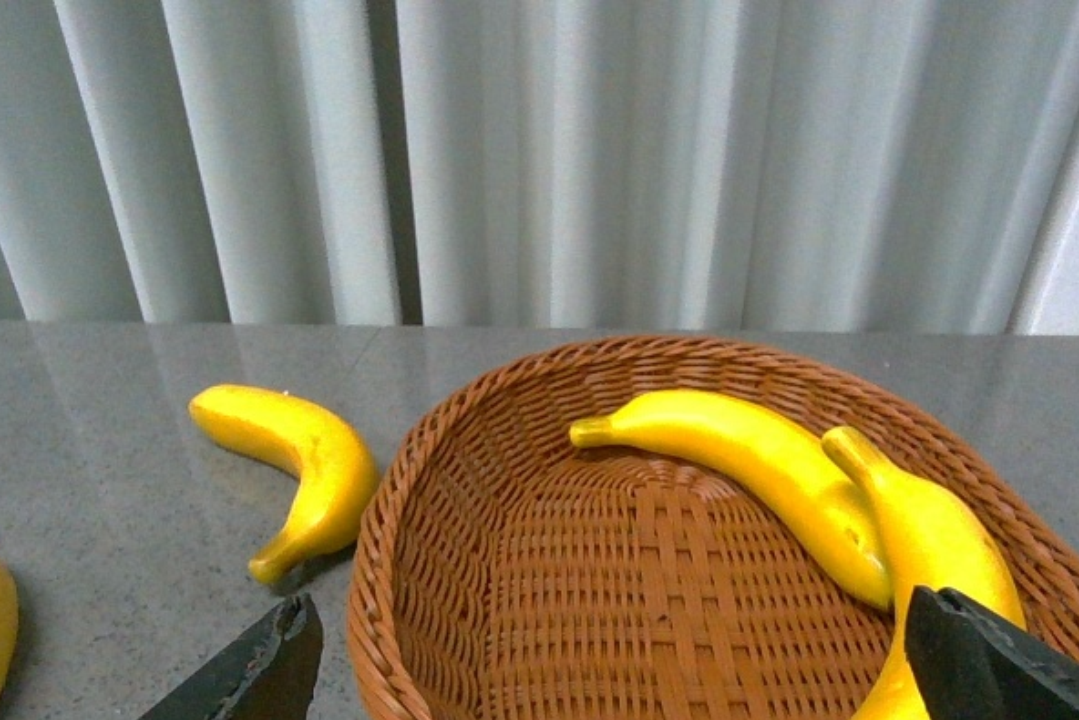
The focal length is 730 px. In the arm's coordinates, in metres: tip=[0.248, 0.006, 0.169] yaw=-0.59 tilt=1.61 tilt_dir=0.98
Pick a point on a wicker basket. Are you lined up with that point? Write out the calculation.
Wicker basket: at (602, 651)
Going straight down, the gripper lands: below the image
Gap right in the image ≈ 0.015 m
Gap up in the image ≈ 0.141 m
Image right, in the arm's axes = (cos(yaw), sin(yaw)) = (cos(-0.59), sin(-0.59)) = (0.831, -0.556)
Image up, in the arm's axes = (-sin(yaw), cos(yaw)) = (0.556, 0.831)
Move = gap right × image right + gap up × image up = 0.015 × (0.831, -0.556) + 0.141 × (0.556, 0.831) = (0.091, 0.109) m
Goal = tip + move = (0.248, 0.006) + (0.091, 0.109) = (0.339, 0.115) m
Length of the move = √(0.091² + 0.109²) = 0.142 m
Lined up (within 0.02 m)? 0.142 ≥ 0.02, so no
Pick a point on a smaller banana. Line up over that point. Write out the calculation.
Smaller banana: at (724, 432)
Going straight down, the gripper lands: below the image
Gap right in the image ≈ 0.088 m
Gap up in the image ≈ 0.259 m
Image right, in the arm's axes = (cos(yaw), sin(yaw)) = (cos(-0.59), sin(-0.59)) = (0.831, -0.556)
Image up, in the arm's axes = (-sin(yaw), cos(yaw)) = (0.556, 0.831)
Move = gap right × image right + gap up × image up = 0.088 × (0.831, -0.556) + 0.259 × (0.556, 0.831) = (0.217, 0.166) m
Goal = tip + move = (0.248, 0.006) + (0.217, 0.166) = (0.465, 0.172) m
Length of the move = √(0.217² + 0.166²) = 0.273 m
Lined up already (within 0.02 m)? 0.273 ≥ 0.02, so no
